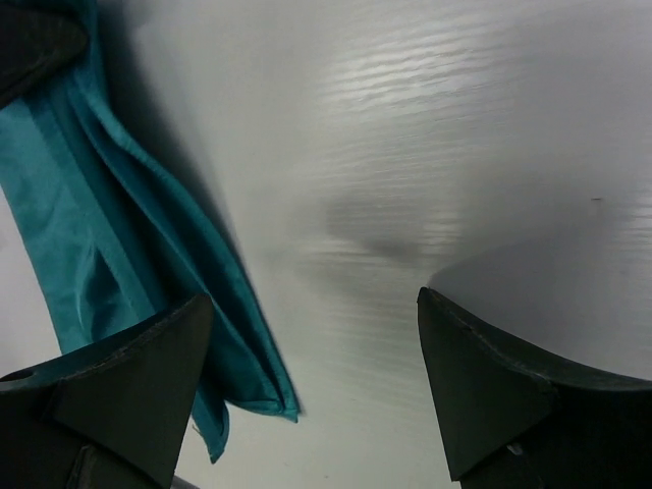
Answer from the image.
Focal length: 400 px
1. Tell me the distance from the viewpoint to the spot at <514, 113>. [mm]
The camera is 116 millimetres from the spot at <514, 113>.
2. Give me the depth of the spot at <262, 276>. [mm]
That's 200 millimetres.
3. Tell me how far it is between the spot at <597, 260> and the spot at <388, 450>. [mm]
I'd say 134 millimetres.
